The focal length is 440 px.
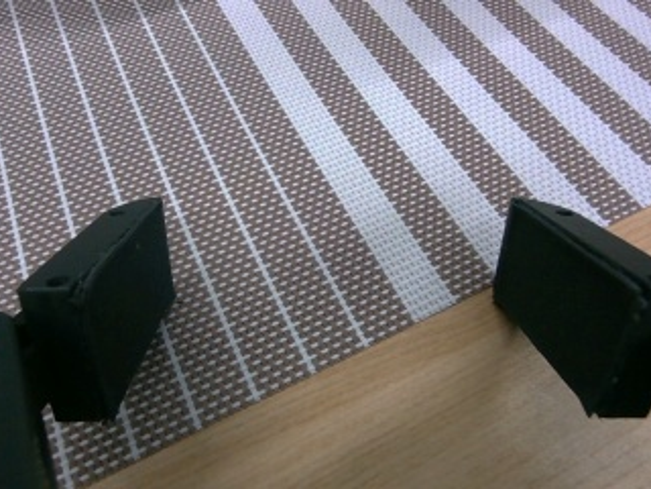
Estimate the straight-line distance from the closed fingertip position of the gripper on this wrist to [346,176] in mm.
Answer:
16

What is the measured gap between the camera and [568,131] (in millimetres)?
125

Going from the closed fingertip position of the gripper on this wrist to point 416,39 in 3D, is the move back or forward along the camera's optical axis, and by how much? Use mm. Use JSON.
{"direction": "forward", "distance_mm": 33}

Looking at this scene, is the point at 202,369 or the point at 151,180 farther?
the point at 151,180

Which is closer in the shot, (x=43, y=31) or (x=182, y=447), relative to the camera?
(x=182, y=447)

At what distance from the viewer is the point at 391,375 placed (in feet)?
0.305

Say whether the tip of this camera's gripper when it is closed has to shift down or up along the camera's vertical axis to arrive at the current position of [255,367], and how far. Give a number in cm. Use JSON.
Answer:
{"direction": "down", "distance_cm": 3.0}

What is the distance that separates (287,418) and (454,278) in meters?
0.049

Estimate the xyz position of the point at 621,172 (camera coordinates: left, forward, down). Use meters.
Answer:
(-0.078, 0.119, -0.019)

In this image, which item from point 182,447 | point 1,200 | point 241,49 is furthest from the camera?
point 241,49

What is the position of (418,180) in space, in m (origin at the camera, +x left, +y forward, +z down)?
(-0.024, 0.116, -0.017)

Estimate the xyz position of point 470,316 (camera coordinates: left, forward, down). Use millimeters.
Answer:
(-32, 100, 16)

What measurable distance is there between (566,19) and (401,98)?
0.222 feet

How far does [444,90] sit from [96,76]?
104 mm

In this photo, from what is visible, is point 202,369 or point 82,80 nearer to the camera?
point 202,369

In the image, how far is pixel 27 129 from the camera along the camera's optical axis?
0.119 meters

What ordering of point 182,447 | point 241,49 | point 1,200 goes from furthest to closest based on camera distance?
point 241,49 → point 1,200 → point 182,447

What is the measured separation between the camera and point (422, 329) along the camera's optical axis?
98mm

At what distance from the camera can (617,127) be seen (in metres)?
0.126

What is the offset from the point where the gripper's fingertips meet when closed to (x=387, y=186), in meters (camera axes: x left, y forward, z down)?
(-0.016, 0.007, -0.010)

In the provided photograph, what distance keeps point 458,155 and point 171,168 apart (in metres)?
0.076

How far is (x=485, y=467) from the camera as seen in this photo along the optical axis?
0.282 ft

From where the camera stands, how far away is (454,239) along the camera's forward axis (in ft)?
0.355

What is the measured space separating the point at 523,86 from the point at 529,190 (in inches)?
1.47

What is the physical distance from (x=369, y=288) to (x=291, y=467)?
0.133ft

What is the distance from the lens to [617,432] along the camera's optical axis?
0.090 meters

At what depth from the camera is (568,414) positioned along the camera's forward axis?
0.091m
